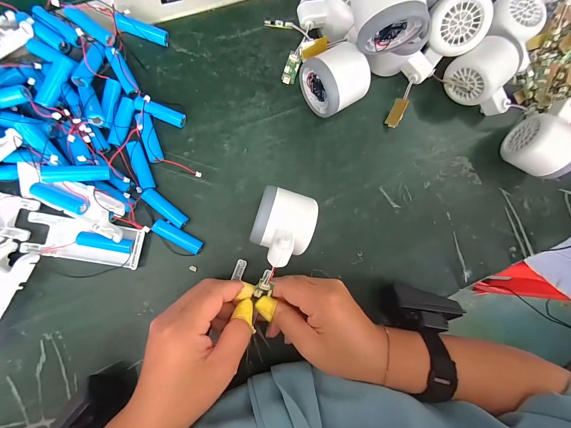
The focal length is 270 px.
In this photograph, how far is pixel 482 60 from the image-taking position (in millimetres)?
291

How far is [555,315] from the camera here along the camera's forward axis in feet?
2.70

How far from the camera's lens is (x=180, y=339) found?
19.7 centimetres

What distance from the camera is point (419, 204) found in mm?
318

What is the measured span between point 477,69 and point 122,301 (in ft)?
1.45

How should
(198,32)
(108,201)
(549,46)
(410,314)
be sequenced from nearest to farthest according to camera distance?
(108,201) < (410,314) < (198,32) < (549,46)

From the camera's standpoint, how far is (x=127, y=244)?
0.867 feet

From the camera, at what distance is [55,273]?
0.26m

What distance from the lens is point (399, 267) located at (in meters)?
0.31

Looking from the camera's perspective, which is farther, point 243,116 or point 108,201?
point 243,116

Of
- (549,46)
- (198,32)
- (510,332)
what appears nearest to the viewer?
(198,32)

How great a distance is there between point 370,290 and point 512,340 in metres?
1.17

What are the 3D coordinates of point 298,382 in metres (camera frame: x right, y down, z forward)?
(0.011, 0.150, 0.241)

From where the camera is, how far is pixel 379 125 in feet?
1.06

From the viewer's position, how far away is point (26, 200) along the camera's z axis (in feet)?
0.85

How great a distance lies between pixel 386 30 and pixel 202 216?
249mm

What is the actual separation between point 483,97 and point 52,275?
489 millimetres

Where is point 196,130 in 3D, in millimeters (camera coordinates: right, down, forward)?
(-97, -91, 296)

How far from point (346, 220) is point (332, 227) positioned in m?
0.02

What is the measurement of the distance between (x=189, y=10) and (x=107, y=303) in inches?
12.90

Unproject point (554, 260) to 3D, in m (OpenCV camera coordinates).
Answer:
(0.539, 0.094, 0.542)

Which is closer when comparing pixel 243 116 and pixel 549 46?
pixel 243 116
